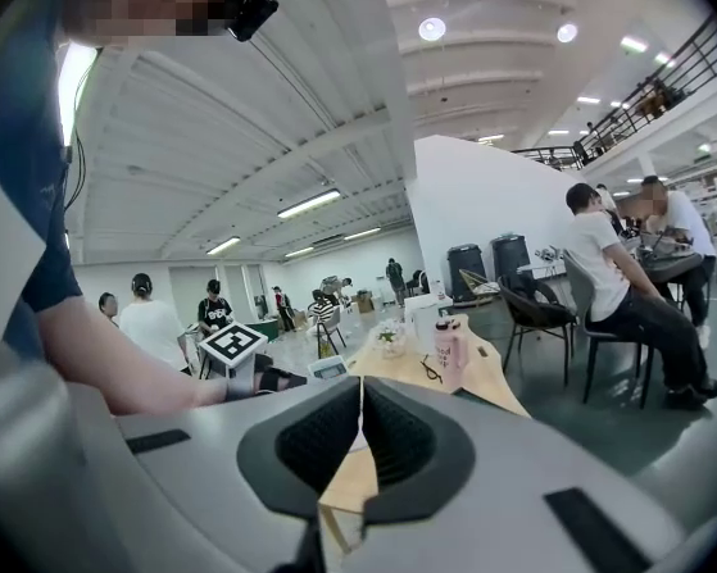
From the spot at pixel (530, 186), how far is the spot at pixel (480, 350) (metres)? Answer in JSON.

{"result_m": 4.25}

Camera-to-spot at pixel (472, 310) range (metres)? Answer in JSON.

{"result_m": 2.90}

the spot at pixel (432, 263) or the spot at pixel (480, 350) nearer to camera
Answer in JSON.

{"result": "spot at pixel (480, 350)"}

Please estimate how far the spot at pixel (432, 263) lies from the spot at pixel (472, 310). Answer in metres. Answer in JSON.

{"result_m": 1.04}

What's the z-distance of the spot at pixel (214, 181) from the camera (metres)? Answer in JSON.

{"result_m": 2.11}

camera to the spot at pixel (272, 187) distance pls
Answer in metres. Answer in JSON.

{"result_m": 2.74}

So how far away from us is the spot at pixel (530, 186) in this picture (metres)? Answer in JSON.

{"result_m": 2.88}

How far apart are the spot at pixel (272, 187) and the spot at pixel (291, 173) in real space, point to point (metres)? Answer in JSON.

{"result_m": 0.45}

